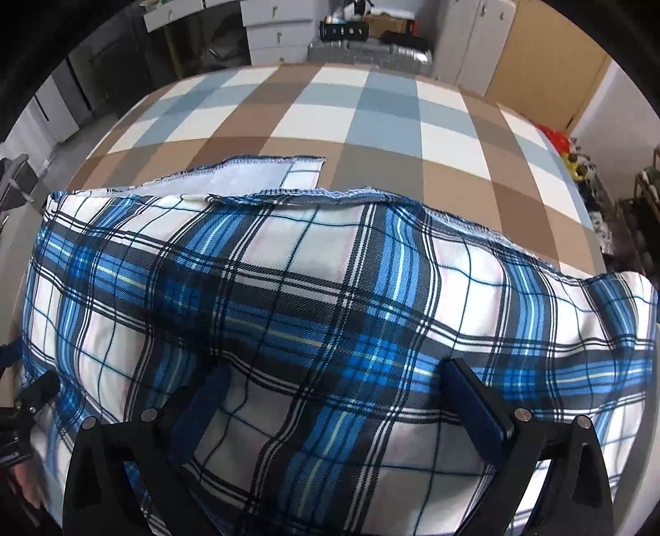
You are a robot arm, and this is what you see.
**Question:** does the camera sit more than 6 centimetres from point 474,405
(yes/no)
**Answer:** Yes

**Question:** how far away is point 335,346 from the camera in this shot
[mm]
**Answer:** 95 millimetres

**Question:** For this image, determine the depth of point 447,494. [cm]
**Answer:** 7.4 centimetres

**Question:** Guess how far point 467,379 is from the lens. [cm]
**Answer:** 8.6 centimetres

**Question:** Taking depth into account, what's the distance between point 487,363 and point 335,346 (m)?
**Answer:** 0.075 metres

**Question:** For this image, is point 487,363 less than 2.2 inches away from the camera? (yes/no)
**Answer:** No

